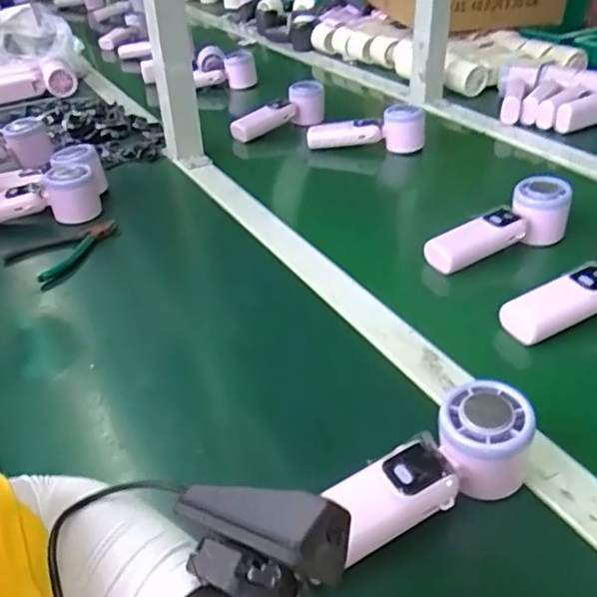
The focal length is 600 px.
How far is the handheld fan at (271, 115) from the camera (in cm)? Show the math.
Edge pixels: (230, 123), (324, 98)
Real size: about 15.7 cm
Size in the image = sqrt((324 - 230)^2 + (123 - 98)^2) = 97 px
Depth = focal length * real size / size in the image = 600 * 15.7 / 97 = 97.1 cm
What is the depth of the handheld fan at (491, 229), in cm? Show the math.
Edge pixels: (424, 244), (571, 202)
Real size: about 16.0 cm
Size in the image = sqrt((571 - 424)^2 + (244 - 202)^2) = 153 px
Depth = focal length * real size / size in the image = 600 * 16.0 / 153 = 62.7 cm
